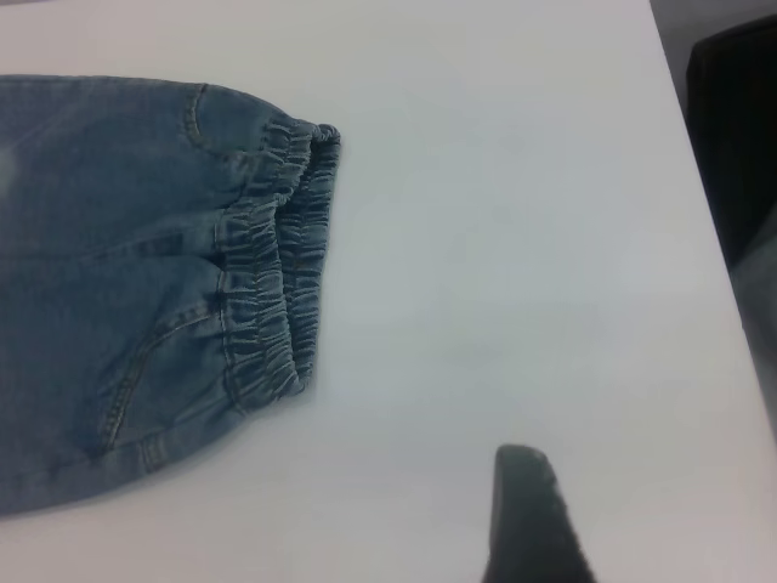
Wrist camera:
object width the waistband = 2.6 in.
